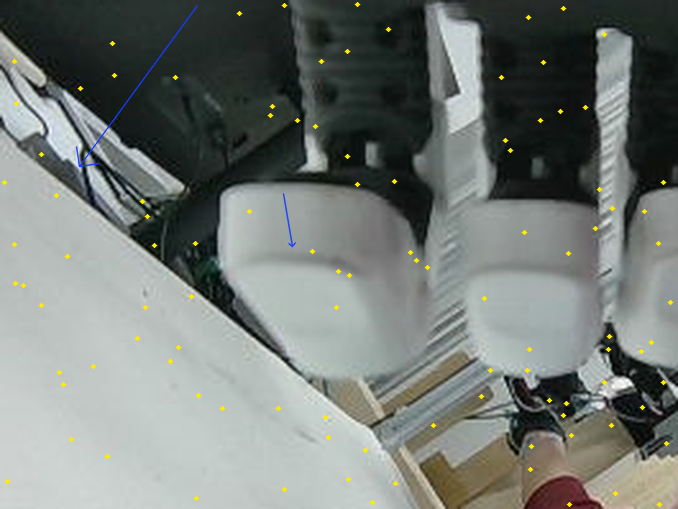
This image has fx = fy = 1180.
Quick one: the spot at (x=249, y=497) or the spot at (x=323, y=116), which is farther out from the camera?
the spot at (x=249, y=497)

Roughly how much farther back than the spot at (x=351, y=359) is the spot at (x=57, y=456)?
382 mm

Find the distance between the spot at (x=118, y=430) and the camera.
611 mm

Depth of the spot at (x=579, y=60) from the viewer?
136 mm

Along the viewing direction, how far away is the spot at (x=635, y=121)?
135 mm

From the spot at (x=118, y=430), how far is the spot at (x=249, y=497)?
157 mm

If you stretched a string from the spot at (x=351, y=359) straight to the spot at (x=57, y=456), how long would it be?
406 mm

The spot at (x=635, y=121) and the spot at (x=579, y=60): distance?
10 mm

